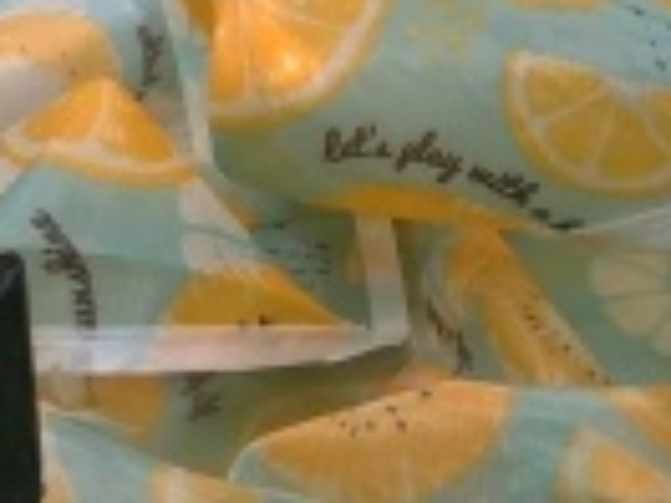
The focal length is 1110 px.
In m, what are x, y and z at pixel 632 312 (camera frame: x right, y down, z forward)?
(0.047, 0.010, 0.177)

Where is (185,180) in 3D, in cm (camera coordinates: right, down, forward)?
(-2.5, -1.2, 18.3)

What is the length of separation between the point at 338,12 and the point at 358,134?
0.02 m

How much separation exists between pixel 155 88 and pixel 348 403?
0.09m

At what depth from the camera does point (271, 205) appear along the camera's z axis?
0.19 meters

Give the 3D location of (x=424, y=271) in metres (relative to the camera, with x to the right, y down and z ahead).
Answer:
(0.015, 0.004, 0.192)

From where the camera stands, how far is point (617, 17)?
0.587 feet

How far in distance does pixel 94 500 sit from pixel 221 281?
49 millimetres

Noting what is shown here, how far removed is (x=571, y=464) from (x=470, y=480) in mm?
16

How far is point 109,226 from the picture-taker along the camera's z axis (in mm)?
173

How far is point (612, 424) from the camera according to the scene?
16.9cm

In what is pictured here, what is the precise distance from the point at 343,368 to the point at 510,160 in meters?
0.04

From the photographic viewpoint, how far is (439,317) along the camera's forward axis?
190 millimetres

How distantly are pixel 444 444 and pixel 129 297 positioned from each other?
0.05m

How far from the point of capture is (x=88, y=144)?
0.18 meters

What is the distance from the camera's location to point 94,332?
0.17m

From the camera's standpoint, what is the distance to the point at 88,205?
17.2cm

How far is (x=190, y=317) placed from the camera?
17.9 centimetres
